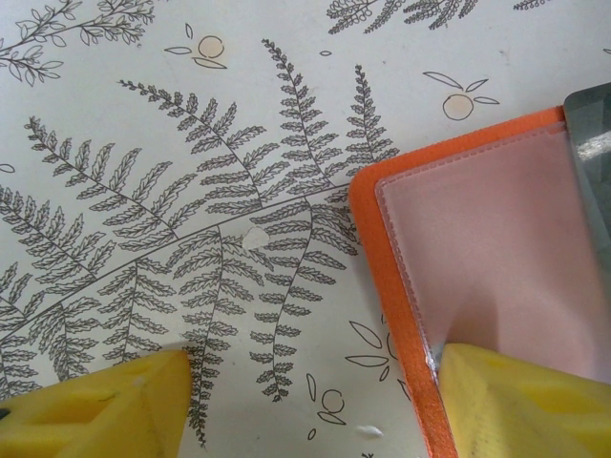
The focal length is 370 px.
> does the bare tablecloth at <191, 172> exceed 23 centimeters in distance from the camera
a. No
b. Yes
a
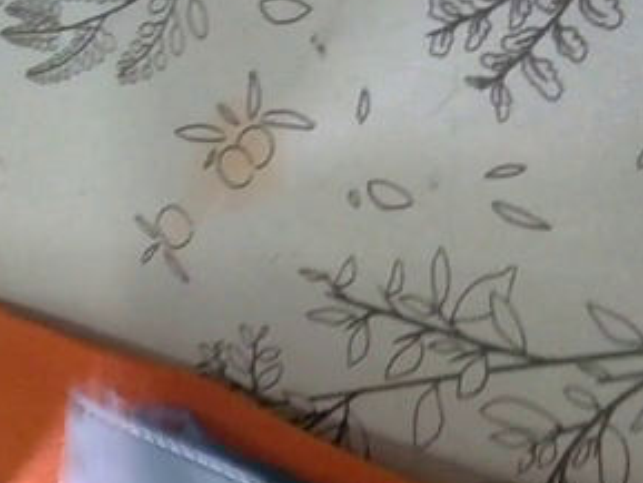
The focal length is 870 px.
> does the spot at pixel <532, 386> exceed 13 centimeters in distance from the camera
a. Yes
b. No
b
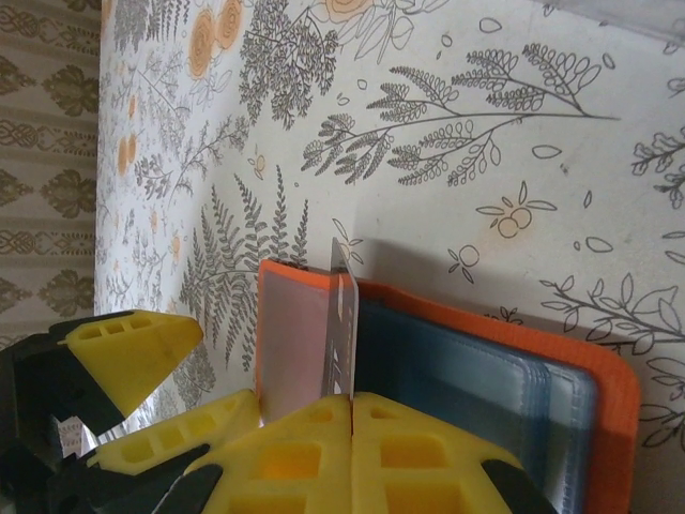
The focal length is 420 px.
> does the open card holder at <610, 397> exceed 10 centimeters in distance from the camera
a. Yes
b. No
b
